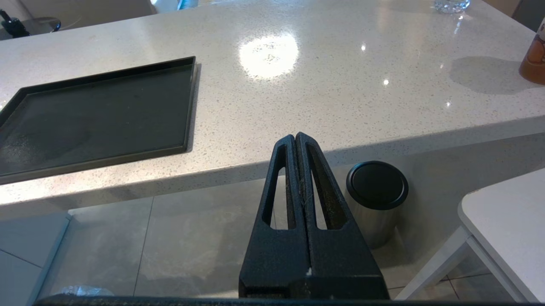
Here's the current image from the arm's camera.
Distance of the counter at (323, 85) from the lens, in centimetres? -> 45.3
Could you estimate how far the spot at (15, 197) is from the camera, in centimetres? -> 37.2
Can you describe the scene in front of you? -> I'm facing a pale, speckled counter with a dark rectangular tray on the left and part of a brownish container at the right edge. Below the counter there's a tiled floor with a round, lidded bin, and a white seat or small table stands at the right. My black gripper fingers are in the foreground, and a light is reflecting off the countertop.
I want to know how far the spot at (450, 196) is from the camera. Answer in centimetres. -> 73.4
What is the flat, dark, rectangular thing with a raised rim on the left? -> A tray
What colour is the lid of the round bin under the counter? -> Black
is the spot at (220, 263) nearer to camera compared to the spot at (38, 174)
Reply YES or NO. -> NO.
